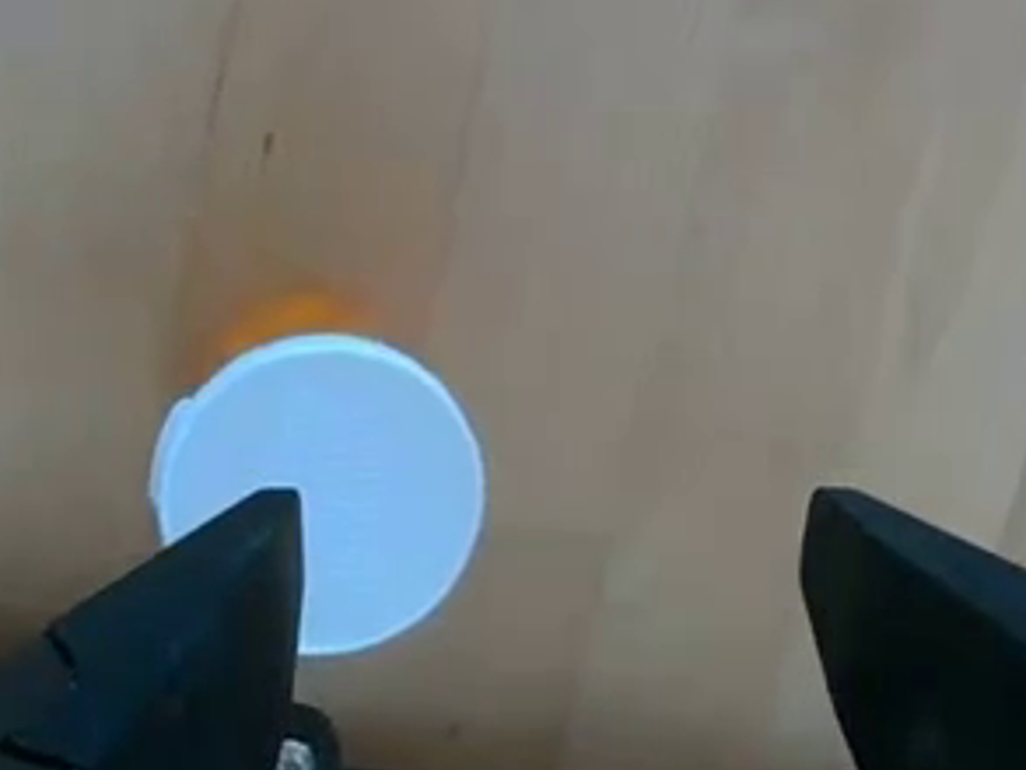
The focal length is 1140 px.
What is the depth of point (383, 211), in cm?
21.5
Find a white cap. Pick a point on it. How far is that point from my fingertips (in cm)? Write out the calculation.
Where the fingertips would meet: pixel (549, 551), depth ≈ 11.0 cm
White cap: pixel (330, 418), depth ≈ 15.3 cm
Ahead = object depth - fingertip depth = 15.3 - 11.0 = 4.3 cm
Right of the fingertips ≈ -2.5 cm
Down from the fingertips ≈ -1.0 cm
Total distance = √(ahead² + right² + down²) = √(4.3² + (-2.5)² + (-1.0)²) = 5.1 cm
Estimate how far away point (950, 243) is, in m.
0.239
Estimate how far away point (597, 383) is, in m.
0.231
